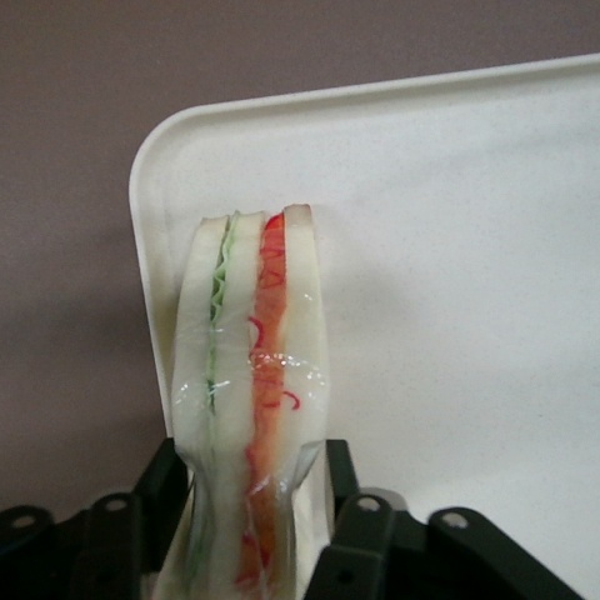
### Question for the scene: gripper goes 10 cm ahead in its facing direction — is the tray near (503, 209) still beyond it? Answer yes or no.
No.

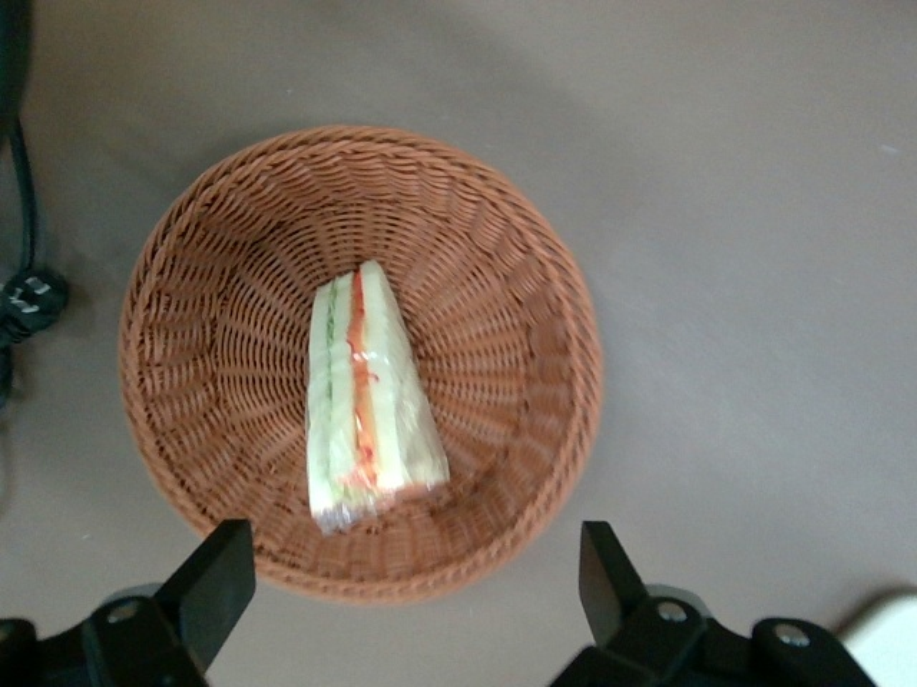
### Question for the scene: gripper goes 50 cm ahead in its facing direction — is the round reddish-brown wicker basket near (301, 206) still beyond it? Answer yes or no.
No.

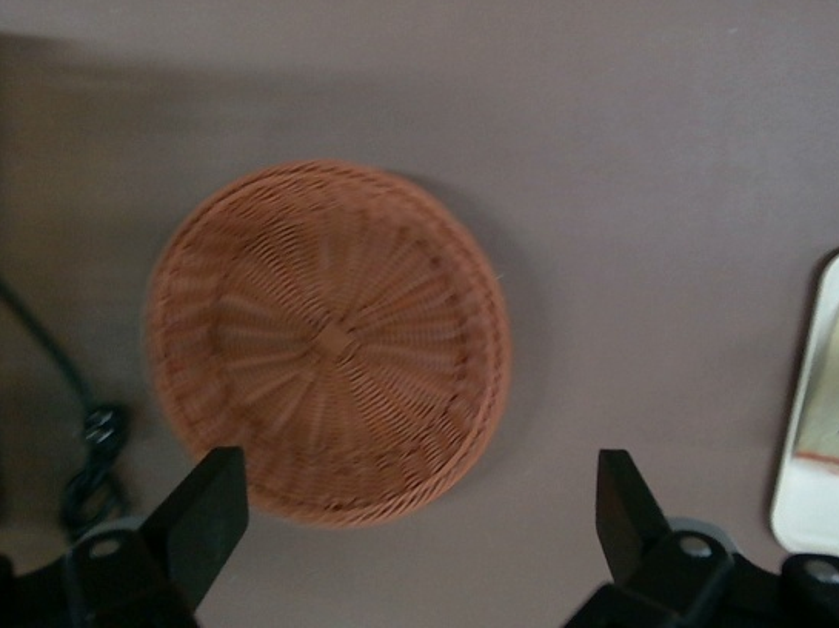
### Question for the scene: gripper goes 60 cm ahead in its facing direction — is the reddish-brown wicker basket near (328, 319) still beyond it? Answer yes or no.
No.

